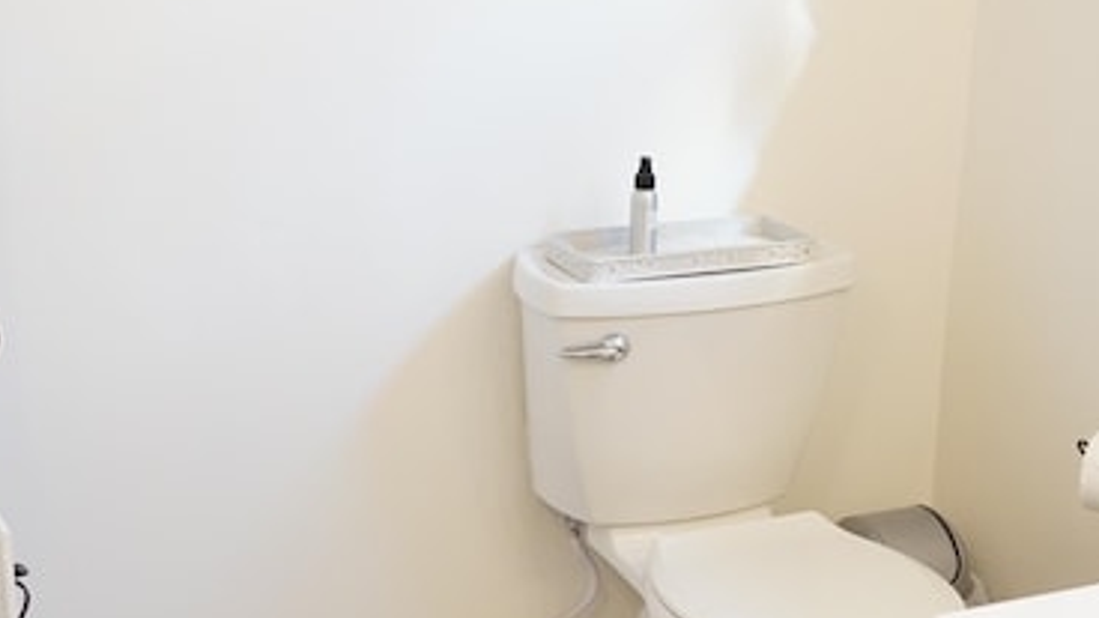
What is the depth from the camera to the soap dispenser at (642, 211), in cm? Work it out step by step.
Edge pixels: (643, 155), (643, 256)
Actual size across the view ≈ 13.7 cm
Size in pixels = 256 − 155 = 101 px
Focal length ≈ 1800 px
Depth = focal length × actual size ÷ size in pixels = 1800 × 13.7 ÷ 101 = 244.2 cm
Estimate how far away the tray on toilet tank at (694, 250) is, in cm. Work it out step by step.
Edge pixels: (542, 260), (809, 239)
Actual size across the view ≈ 36.8 cm
Size in pixels = √((809 − 542)² + (260 − 239)²) = 268 px
Depth = focal length × actual size ÷ size in pixels = 1800 × 36.8 ÷ 268 = 247.2 cm
